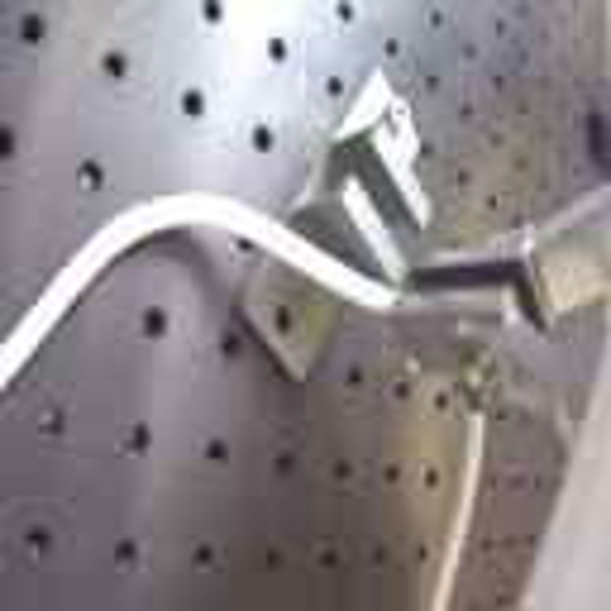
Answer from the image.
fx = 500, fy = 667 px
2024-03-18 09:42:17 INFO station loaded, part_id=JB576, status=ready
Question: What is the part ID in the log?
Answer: The part ID is JB576.

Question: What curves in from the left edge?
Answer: It is a thick, flexible cable or tube.

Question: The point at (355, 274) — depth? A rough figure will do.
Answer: Close to 14 centimetres.

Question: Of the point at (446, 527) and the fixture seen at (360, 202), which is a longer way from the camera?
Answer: The point at (446, 527) is further.

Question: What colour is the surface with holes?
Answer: The surface with holes is grey.

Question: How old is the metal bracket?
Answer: Can't tell from the photo.

